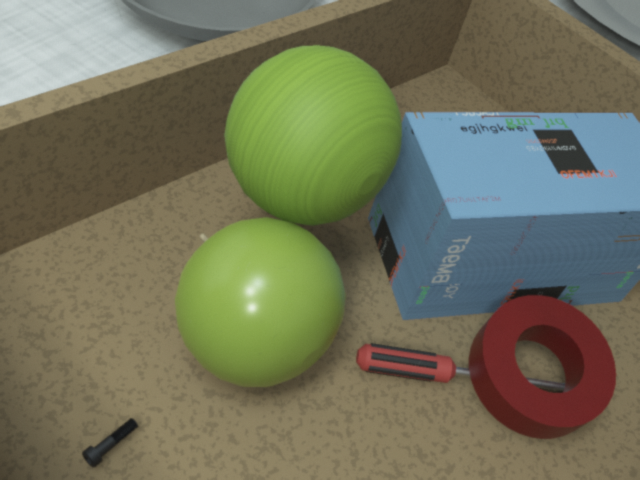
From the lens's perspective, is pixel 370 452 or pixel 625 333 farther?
pixel 625 333

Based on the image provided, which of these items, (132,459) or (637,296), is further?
(637,296)

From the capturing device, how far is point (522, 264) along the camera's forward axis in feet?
1.11

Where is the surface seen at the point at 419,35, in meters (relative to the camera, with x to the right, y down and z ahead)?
(0.062, -0.128, 0.454)

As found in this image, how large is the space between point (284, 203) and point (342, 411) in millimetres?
98

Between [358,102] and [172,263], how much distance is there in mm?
133

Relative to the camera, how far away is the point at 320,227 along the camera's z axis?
383mm

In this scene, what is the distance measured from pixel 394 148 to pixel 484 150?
0.06 metres

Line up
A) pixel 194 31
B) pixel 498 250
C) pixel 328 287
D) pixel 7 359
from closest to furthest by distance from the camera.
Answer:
pixel 328 287 → pixel 7 359 → pixel 498 250 → pixel 194 31

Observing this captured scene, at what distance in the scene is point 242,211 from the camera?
38.0cm

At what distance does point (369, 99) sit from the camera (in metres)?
0.27

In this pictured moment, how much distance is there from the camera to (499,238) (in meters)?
0.32

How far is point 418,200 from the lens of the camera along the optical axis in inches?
12.92

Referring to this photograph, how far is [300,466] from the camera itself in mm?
295

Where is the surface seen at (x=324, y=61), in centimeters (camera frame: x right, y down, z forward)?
(0.2, -6.8, 27.5)

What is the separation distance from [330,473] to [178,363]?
3.17 inches

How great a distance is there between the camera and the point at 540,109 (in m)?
0.46
